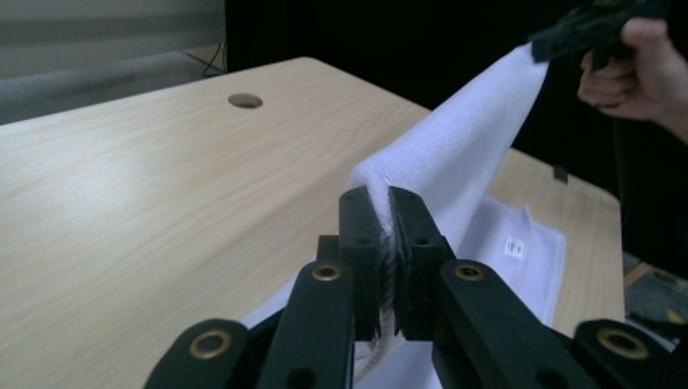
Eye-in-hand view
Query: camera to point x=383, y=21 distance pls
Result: 41.5 inches
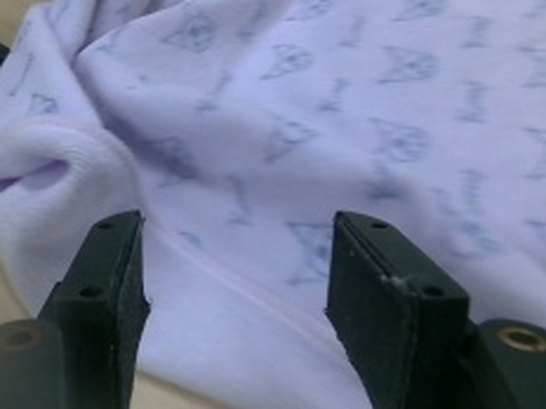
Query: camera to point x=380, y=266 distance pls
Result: 3.3 inches
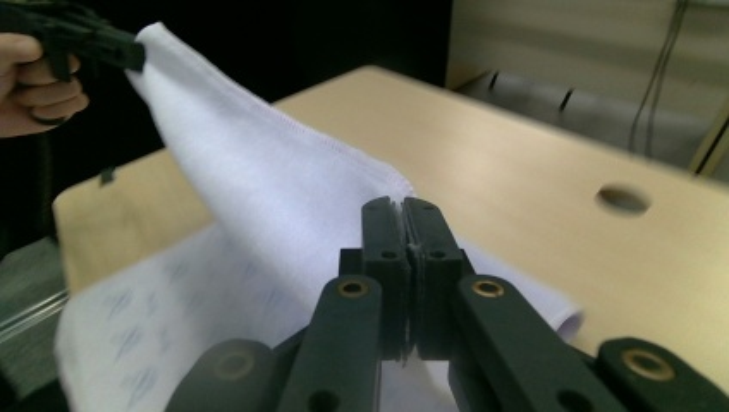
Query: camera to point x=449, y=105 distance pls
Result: 24.0 inches
